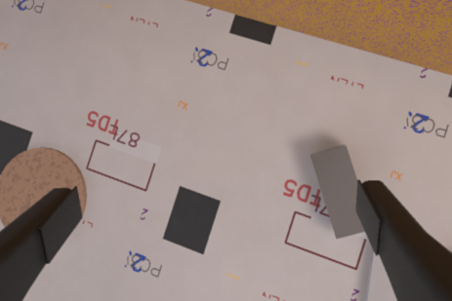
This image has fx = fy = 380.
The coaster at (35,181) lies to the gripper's left.
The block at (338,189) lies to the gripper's right.
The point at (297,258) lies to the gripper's right.
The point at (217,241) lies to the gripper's left.
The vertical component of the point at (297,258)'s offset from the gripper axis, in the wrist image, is 7 inches down.
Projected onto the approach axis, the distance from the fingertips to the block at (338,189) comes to 7 inches.
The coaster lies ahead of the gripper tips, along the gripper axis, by 9 inches.
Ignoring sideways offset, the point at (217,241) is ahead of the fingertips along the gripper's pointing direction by 7 inches.
